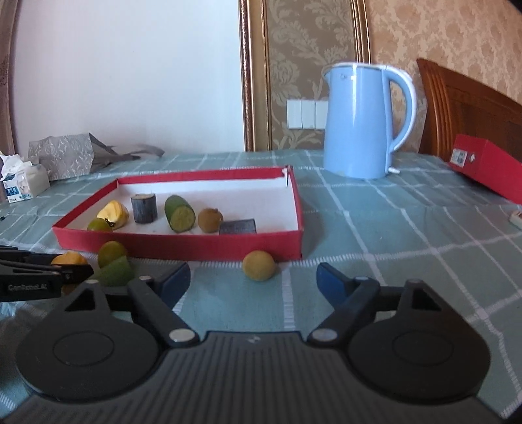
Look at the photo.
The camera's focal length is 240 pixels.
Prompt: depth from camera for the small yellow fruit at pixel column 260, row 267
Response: 20.5 centimetres

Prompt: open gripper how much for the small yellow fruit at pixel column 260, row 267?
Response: 2.8 centimetres

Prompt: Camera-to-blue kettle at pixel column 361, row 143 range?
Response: 43.7 centimetres

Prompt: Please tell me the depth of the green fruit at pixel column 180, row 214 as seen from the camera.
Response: 28.2 centimetres

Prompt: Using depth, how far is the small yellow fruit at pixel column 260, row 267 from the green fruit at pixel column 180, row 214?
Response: 12.8 centimetres

